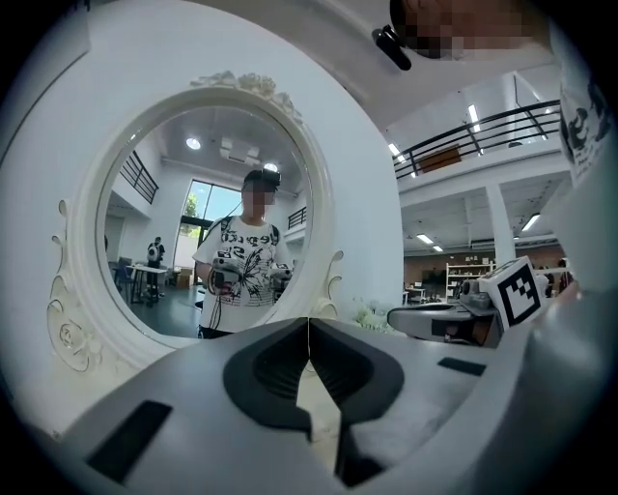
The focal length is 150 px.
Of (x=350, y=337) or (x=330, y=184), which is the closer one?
(x=350, y=337)

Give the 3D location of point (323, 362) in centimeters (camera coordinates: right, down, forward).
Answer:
(1.0, 7.8, 8.4)

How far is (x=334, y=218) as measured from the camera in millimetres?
358

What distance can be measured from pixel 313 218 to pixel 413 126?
5222mm

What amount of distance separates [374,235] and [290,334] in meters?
0.52

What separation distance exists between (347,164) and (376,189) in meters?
0.21

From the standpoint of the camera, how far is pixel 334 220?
0.36m

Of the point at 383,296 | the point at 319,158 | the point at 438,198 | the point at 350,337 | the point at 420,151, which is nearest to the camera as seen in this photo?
the point at 350,337

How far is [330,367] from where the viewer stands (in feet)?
0.25

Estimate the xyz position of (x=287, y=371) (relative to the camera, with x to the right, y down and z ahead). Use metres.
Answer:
(-0.013, 0.079, 0.075)

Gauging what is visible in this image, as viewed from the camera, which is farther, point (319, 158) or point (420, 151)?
point (420, 151)

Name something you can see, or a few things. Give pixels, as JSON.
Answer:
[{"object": "mirror", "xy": [212, 242]}]

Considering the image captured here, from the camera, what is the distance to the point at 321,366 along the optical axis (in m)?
0.09

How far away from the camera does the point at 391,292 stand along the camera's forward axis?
613 mm

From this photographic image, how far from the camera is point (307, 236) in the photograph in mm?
334

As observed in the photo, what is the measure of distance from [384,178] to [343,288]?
64.3cm

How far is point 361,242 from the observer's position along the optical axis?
1.539 ft

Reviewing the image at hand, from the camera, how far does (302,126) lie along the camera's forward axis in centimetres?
32.3
